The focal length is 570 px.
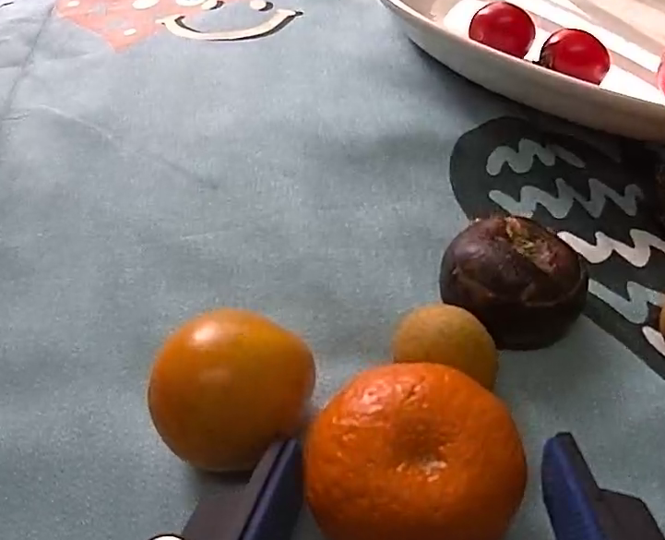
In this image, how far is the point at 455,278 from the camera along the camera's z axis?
0.496 ft

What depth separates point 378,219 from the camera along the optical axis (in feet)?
0.624

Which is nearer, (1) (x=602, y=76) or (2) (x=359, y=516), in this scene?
(2) (x=359, y=516)

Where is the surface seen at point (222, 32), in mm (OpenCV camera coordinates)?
(-63, -128, 287)

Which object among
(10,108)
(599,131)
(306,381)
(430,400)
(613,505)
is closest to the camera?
(613,505)

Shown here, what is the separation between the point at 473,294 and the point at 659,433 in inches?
2.58

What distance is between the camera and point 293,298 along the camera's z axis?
169 millimetres

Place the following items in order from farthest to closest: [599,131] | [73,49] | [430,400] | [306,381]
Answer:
[73,49] > [599,131] > [306,381] > [430,400]

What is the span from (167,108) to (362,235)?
116mm

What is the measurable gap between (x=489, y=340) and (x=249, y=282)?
0.248 ft

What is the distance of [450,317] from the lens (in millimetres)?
139

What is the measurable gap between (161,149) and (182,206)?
38mm

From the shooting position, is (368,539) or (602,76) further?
(602,76)

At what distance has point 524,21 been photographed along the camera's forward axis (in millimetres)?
230

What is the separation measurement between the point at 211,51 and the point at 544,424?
0.236 m

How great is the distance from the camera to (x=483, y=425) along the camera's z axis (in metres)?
0.104

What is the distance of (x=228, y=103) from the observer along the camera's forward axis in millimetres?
239

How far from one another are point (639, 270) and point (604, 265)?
13mm

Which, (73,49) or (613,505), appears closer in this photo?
(613,505)

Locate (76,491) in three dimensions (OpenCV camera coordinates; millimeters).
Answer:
(-70, 56, 131)

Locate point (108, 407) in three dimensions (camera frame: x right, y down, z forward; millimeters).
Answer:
(-64, 37, 147)

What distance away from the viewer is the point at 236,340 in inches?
4.83

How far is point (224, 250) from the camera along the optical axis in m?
0.183
